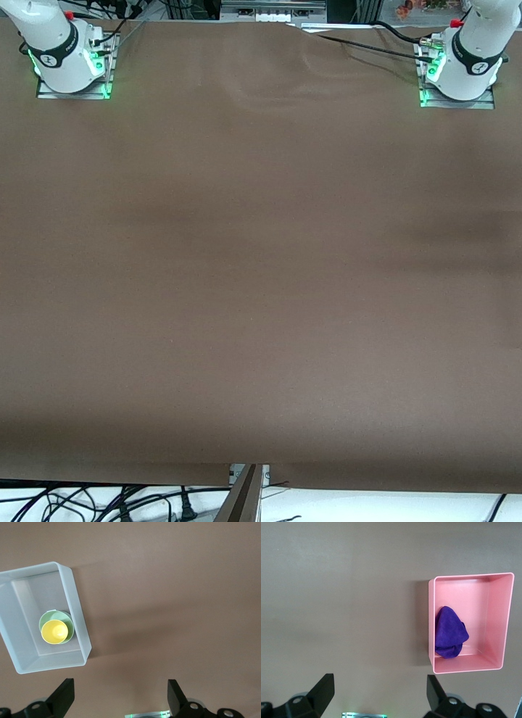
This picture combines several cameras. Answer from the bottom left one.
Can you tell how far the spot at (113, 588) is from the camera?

53.5 cm.

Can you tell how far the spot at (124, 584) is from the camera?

53.0 cm.

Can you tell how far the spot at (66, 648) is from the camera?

60.4 cm.

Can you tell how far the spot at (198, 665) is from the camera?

60.4 cm.

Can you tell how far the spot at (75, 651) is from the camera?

59.8 cm.

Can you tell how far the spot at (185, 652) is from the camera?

59.1 cm.

